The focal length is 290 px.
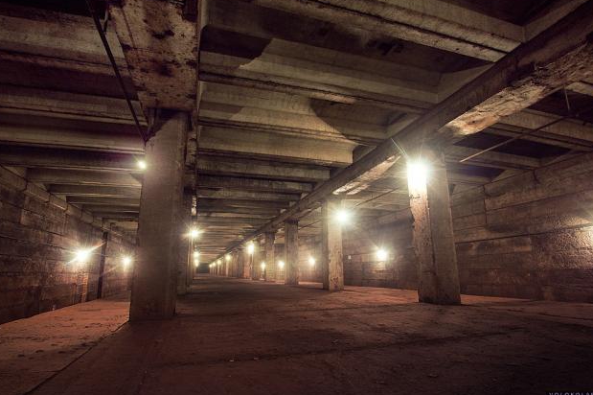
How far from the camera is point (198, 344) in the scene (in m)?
2.91

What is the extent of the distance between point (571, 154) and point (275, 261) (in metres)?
15.9

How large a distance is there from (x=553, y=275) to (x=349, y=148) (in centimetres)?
676

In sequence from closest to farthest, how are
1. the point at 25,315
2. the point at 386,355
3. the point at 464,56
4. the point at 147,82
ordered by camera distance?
the point at 386,355 → the point at 147,82 → the point at 464,56 → the point at 25,315

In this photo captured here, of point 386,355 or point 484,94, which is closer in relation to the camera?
point 386,355

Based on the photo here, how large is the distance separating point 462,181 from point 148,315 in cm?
1003

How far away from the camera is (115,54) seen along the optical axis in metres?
4.15

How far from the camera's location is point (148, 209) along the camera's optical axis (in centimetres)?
462

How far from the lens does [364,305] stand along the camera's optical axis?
6153mm

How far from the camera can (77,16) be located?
3.85 meters

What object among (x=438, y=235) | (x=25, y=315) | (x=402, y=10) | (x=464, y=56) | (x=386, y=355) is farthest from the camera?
(x=25, y=315)

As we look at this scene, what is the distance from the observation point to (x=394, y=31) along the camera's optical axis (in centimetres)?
400

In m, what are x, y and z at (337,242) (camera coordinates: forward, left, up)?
(11.41, -1.61, -1.73)

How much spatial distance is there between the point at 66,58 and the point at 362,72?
15.1 feet

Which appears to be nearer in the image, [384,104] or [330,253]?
[384,104]

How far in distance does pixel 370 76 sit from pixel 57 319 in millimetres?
7859

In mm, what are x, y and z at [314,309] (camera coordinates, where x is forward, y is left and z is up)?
(5637, -352, -2137)

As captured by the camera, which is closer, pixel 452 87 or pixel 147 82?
pixel 147 82

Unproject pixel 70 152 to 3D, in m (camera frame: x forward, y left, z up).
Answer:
(7.15, 5.51, 1.09)

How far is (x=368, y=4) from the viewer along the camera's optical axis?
11.9 ft

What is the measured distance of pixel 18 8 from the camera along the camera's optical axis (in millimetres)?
3707

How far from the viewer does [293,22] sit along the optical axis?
14.5ft

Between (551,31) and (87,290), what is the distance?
1629 cm
